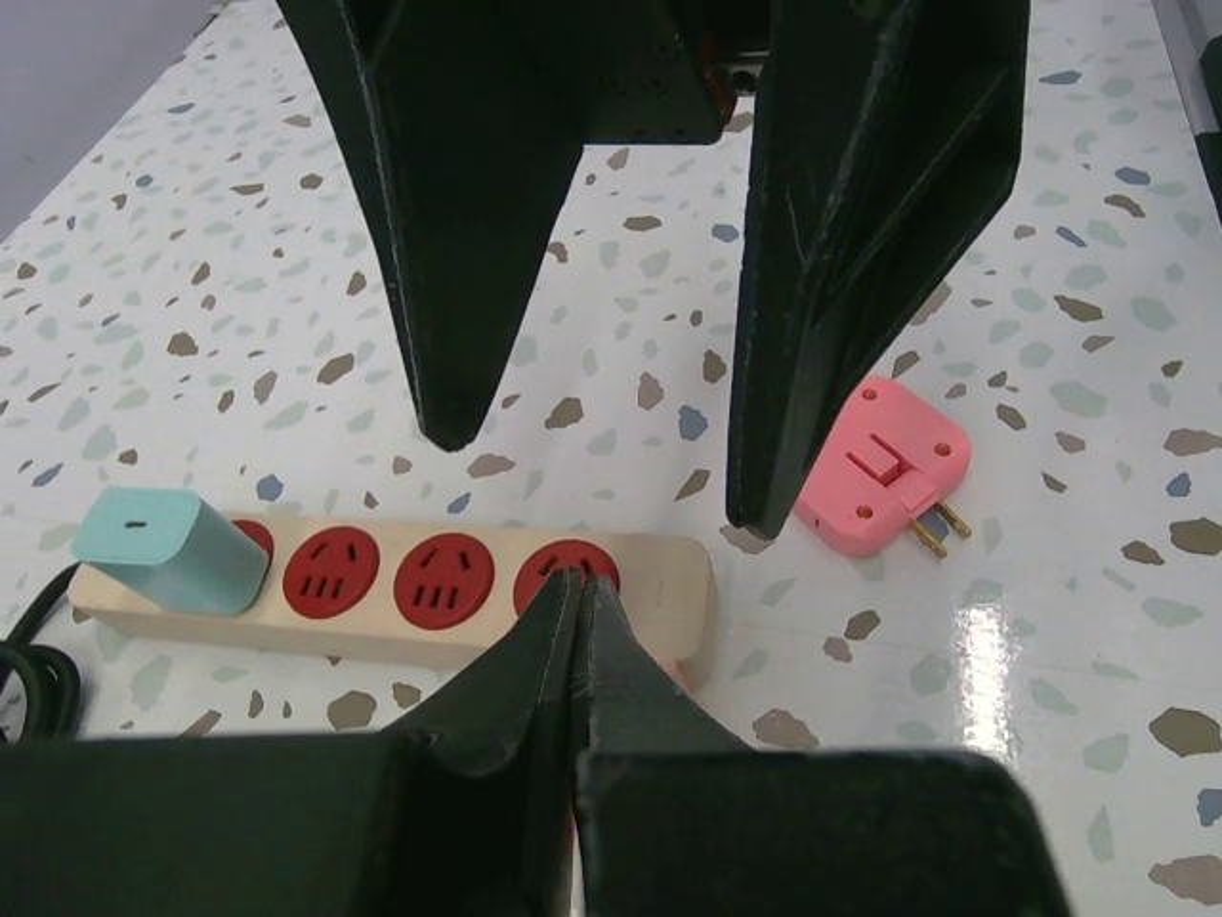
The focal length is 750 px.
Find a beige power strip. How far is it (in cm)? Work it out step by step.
Pixel: (443, 581)
Opposite edges: (388, 662), (397, 521)
Apparent size = √((397 - 388)² + (662 - 521)²) = 141 px
Physical size ≈ 5.2 cm
Depth = focal length · physical size / apparent size = 750 · 5.2 / 141 = 27.7 cm
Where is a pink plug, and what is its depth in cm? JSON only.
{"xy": [892, 459], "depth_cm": 27.5}
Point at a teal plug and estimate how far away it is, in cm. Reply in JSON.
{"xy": [163, 543], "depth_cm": 23.5}
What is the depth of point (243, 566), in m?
0.26
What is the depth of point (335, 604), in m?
0.26
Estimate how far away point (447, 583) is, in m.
0.26
